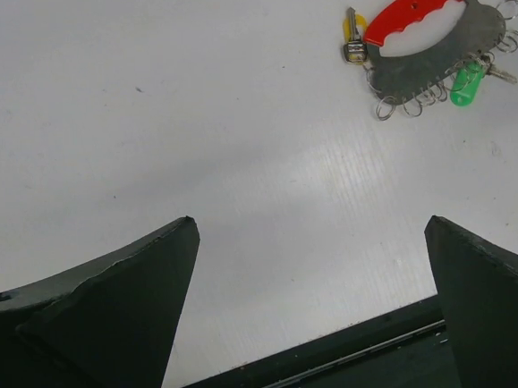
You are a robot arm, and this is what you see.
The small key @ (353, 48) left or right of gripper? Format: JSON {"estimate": "right"}
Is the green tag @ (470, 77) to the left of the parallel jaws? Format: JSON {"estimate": false}
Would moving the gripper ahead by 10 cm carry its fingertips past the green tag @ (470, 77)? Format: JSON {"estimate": false}
